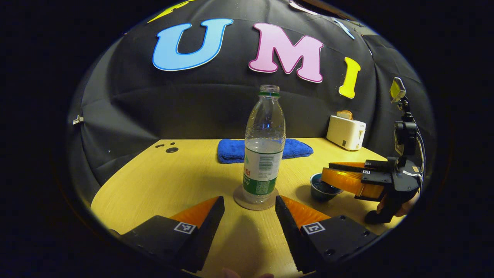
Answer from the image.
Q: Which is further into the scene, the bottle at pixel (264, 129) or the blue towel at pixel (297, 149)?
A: the blue towel
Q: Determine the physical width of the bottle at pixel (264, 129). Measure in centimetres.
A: 5.5 cm
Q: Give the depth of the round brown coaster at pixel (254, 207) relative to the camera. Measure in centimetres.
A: 20.3 cm
